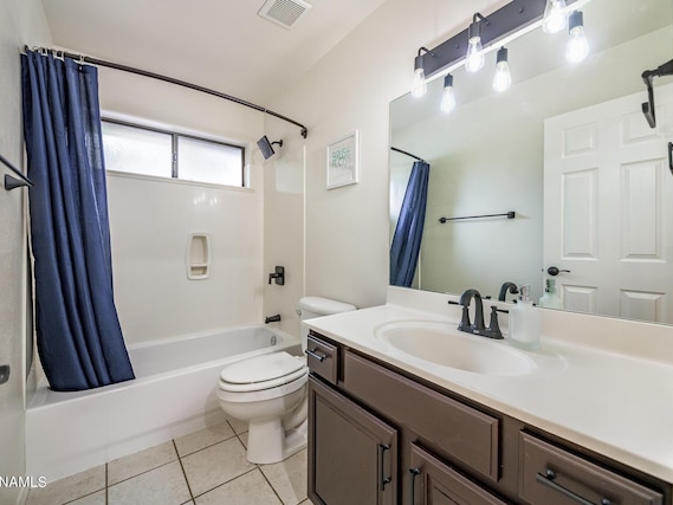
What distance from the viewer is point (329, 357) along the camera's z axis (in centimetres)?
107

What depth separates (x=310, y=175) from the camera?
2.11 meters

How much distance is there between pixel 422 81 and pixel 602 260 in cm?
103

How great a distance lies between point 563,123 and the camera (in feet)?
3.25

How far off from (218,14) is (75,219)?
4.61 feet

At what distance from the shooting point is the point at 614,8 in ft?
2.95

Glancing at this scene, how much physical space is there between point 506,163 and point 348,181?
87 centimetres

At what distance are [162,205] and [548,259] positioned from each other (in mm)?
2478

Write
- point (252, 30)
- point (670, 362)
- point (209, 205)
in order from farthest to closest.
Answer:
point (209, 205)
point (252, 30)
point (670, 362)

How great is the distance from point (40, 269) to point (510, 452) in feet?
6.77

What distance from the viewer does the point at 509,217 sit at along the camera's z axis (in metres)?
1.13

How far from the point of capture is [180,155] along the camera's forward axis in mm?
2415

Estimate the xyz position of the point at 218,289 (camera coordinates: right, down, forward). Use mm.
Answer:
(-1065, 328, 2495)

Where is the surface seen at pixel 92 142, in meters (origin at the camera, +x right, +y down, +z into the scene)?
(-1.45, -0.65, 1.63)

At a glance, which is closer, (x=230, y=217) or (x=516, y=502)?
(x=516, y=502)

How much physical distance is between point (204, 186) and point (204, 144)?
17.3 inches

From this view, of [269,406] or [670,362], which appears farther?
[269,406]

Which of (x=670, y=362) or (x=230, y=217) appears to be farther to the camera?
(x=230, y=217)

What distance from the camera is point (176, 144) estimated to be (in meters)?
2.39

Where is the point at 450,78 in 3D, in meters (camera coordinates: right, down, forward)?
(0.51, -0.79, 1.29)

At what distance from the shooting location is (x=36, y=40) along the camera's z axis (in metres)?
1.50

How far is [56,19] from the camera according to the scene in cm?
164

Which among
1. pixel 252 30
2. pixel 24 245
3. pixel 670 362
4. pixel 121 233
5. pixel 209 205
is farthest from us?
pixel 209 205
